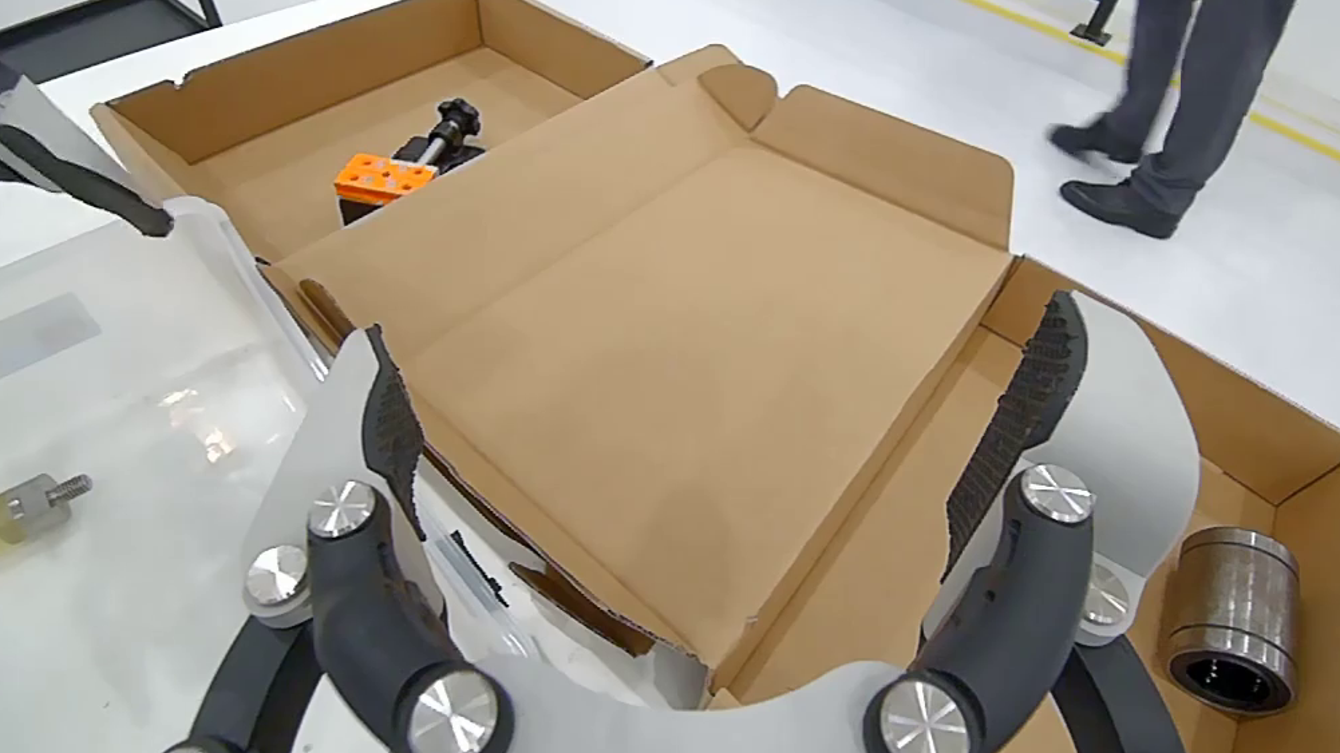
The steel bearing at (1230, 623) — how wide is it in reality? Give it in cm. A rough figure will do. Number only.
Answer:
6
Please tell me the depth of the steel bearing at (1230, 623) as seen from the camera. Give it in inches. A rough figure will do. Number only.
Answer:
11
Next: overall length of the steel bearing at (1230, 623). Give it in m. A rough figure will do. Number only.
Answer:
0.08
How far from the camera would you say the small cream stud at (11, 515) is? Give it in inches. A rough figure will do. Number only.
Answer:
12
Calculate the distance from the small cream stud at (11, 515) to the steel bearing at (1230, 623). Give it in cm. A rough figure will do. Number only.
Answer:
56
